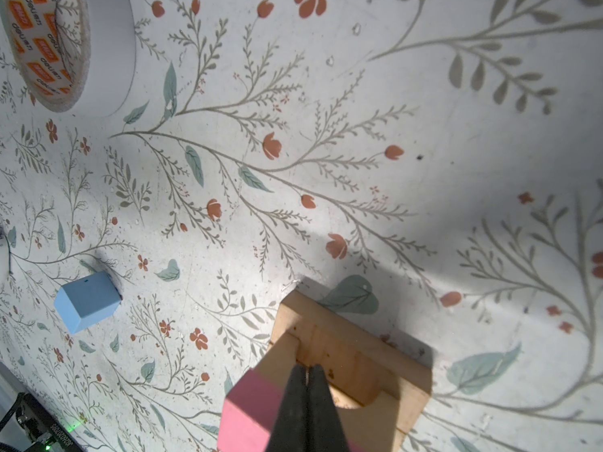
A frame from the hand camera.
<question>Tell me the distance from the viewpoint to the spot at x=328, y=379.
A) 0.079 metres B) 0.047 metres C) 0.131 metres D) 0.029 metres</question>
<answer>C)</answer>
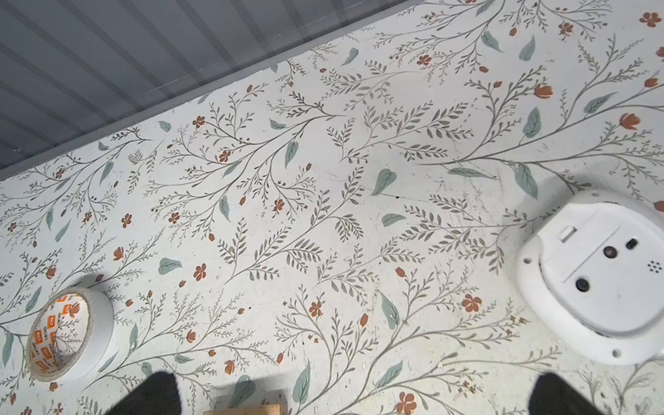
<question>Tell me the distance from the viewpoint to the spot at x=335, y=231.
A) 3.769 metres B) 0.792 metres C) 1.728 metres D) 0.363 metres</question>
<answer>D)</answer>
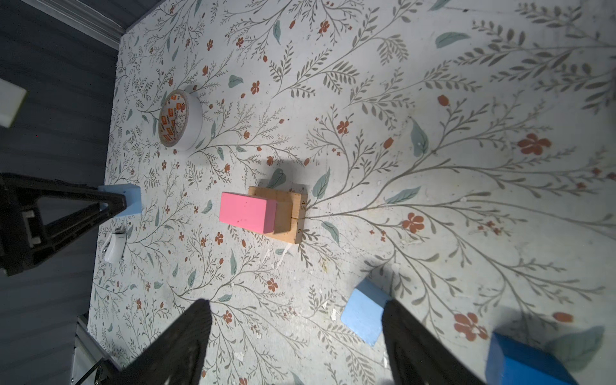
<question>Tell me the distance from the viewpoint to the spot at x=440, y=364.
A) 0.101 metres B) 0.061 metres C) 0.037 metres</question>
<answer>B)</answer>
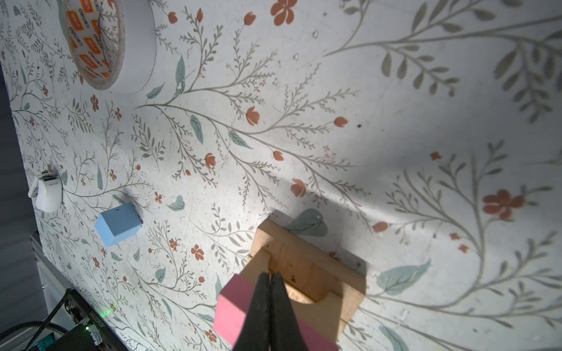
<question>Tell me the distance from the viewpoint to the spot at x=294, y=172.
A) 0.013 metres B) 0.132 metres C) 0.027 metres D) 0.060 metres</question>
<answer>B)</answer>
